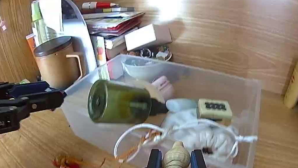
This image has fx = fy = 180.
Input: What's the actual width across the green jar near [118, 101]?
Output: 3.7 cm
